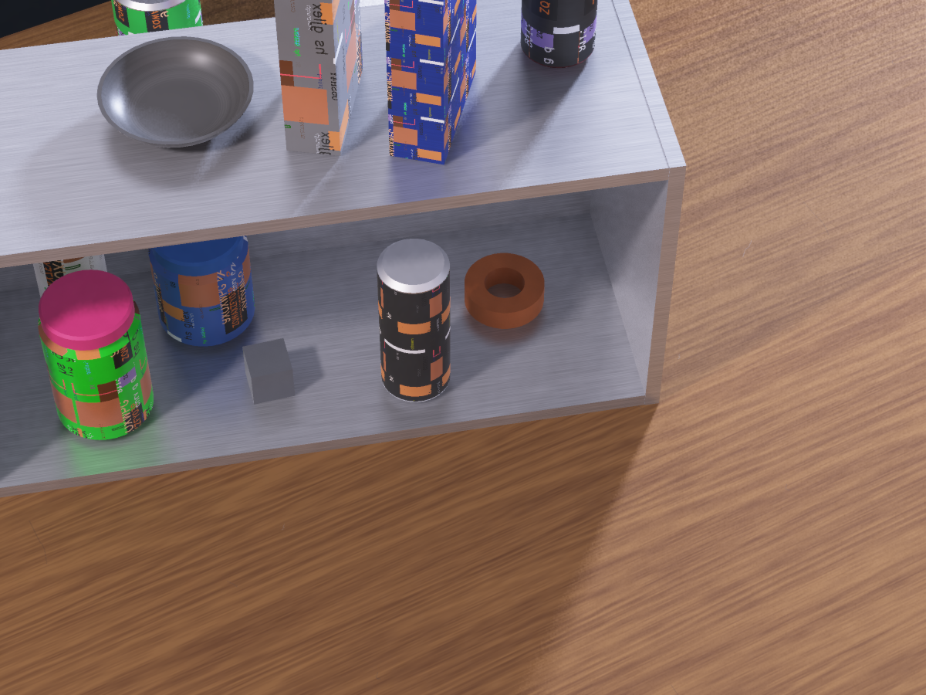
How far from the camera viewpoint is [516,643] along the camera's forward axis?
60.26 inches

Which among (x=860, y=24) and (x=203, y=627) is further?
(x=860, y=24)

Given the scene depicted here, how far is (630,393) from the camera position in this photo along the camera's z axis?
1.661 meters

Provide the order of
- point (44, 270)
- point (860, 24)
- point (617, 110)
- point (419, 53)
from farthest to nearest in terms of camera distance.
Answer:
point (860, 24) → point (44, 270) → point (617, 110) → point (419, 53)

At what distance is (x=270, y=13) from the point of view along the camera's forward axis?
1956mm

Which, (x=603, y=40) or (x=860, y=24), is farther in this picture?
(x=860, y=24)

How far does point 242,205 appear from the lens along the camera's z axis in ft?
4.746

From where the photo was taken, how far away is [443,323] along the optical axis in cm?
159.6

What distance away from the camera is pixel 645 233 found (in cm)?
157.7

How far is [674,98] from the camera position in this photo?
188.6cm

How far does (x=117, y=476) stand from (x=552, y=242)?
0.404m

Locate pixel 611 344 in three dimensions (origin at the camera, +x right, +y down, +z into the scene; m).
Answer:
(0.116, -0.003, 1.692)

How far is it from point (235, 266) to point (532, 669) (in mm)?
382

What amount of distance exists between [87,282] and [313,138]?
0.729 ft

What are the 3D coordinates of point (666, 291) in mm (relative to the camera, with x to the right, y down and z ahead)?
(147, -41, 1568)

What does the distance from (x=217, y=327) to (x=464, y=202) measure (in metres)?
0.294

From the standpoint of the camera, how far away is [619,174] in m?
1.466
